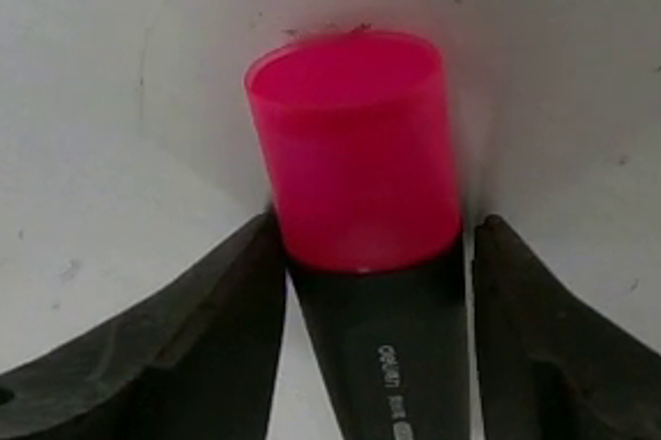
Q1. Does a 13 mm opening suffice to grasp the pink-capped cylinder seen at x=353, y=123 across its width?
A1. no

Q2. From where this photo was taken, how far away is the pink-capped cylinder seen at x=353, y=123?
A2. 0.117 m from the camera.

